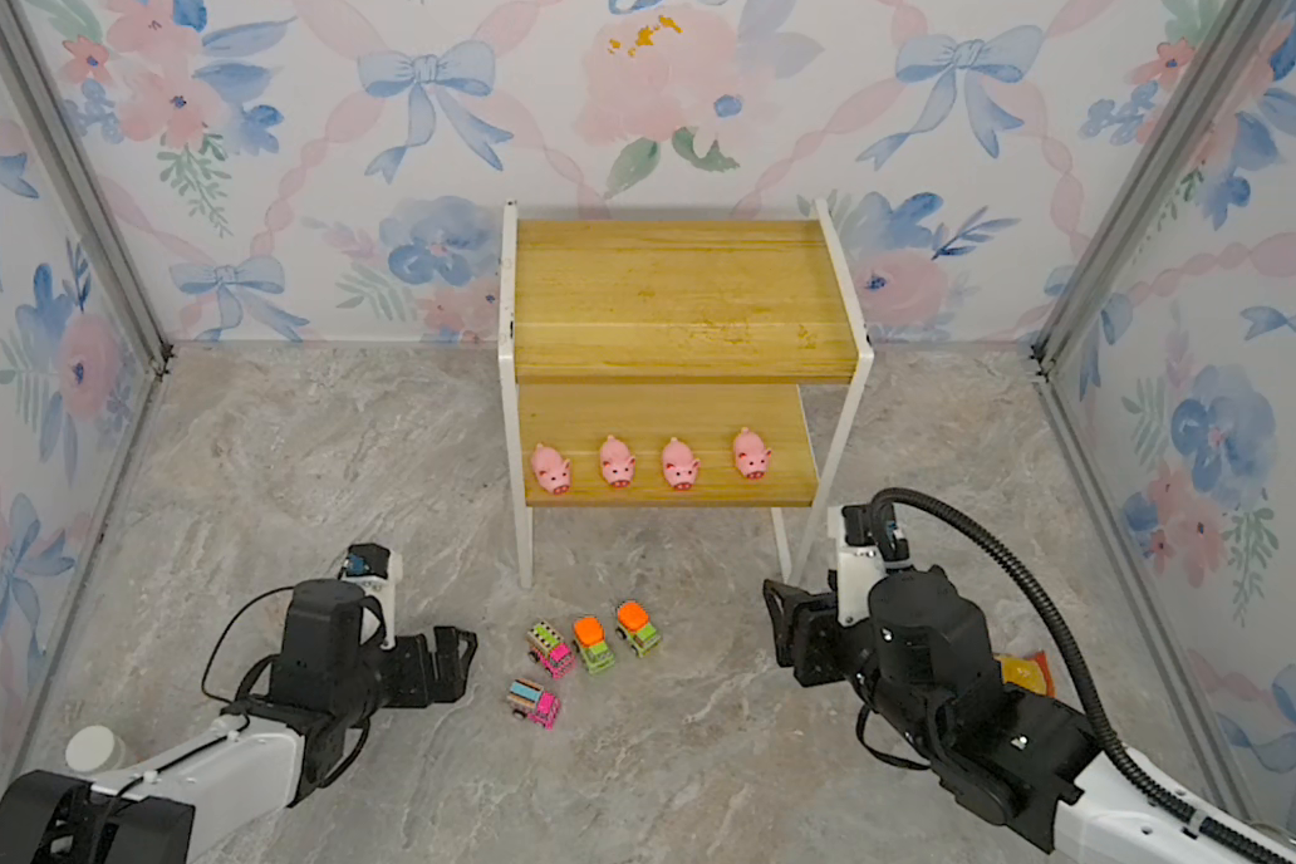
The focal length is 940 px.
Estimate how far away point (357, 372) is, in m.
1.202
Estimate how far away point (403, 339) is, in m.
1.245
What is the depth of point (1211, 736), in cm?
95.3
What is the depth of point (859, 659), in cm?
68.6
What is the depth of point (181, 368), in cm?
121.9
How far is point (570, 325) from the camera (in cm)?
78.5
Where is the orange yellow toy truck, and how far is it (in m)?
(633, 627), 0.946 m
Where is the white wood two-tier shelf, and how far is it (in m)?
(646, 362), 0.762 m
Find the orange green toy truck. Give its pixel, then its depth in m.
(589, 638), 0.936 m
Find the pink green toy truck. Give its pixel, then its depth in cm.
(548, 648), 93.0 cm
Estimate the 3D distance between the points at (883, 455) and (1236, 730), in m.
0.437
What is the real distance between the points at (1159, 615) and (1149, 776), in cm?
61.4
